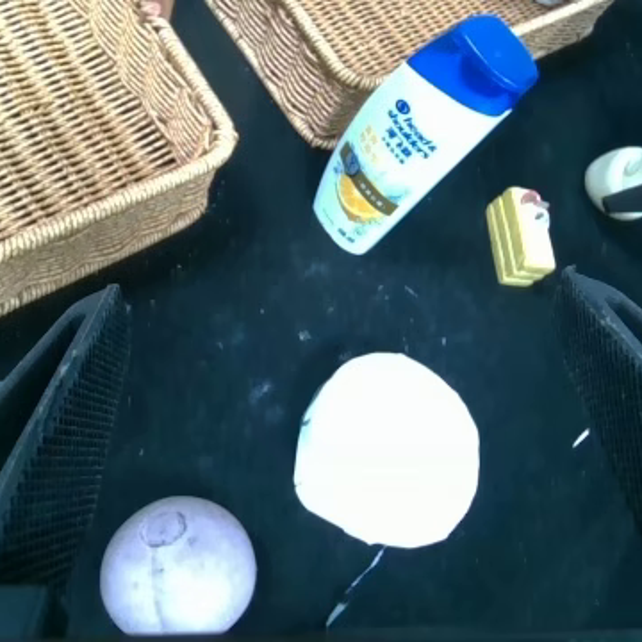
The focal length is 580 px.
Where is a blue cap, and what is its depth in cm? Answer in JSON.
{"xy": [477, 63], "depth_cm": 25.5}
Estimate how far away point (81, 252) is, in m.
0.296
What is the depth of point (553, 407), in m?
0.404
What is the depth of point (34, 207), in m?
0.319
